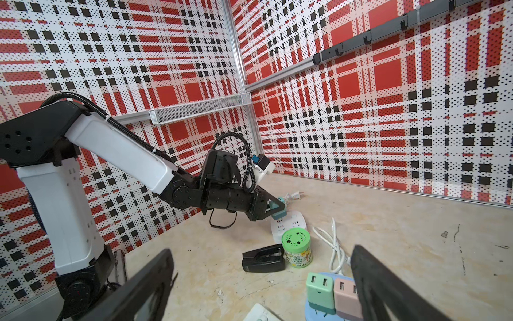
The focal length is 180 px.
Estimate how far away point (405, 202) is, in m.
0.521
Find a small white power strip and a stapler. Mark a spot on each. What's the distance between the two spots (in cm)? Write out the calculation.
Small white power strip: pixel (292, 220), depth ~ 52.4 cm
Stapler: pixel (264, 260), depth ~ 41.5 cm
Difference in the image plane ~ 10.0 cm
Depth difference = 52.4 - 41.5 = 10.9 cm
Total distance = sqrt(difference in the image plane**2 + depth difference**2) = sqrt(10.0**2 + 10.9**2) = 14.8 cm
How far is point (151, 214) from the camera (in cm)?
72.5
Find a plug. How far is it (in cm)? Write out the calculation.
Position in the image: (319, 283)
Opposite edges: (307, 294), (333, 292)
Apparent size = sqrt((333 - 307)**2 + (294 - 292)**2) = 26 px
True size ~ 4.1 cm
Depth = focal length * true size / apparent size = 180 * 4.1 / 26 = 28.4 cm
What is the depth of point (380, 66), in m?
0.547
